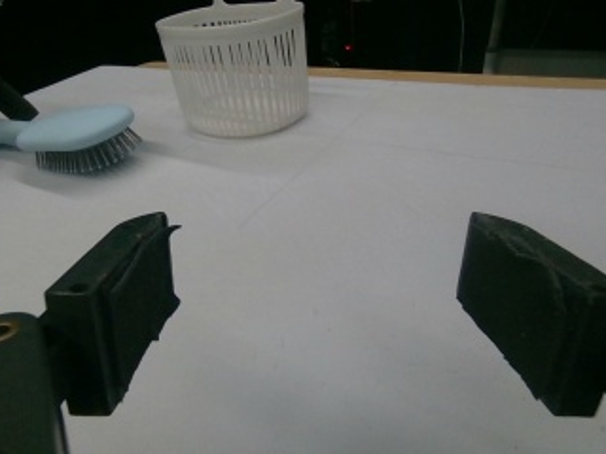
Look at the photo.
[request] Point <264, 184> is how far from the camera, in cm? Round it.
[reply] 29 cm
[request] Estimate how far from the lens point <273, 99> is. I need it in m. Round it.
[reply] 0.34 m
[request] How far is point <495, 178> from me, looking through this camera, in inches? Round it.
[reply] 11 in
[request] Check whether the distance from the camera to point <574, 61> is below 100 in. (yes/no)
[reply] Yes
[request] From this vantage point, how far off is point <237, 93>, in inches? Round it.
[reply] 13 in
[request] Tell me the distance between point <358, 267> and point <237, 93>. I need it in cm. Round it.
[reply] 19 cm
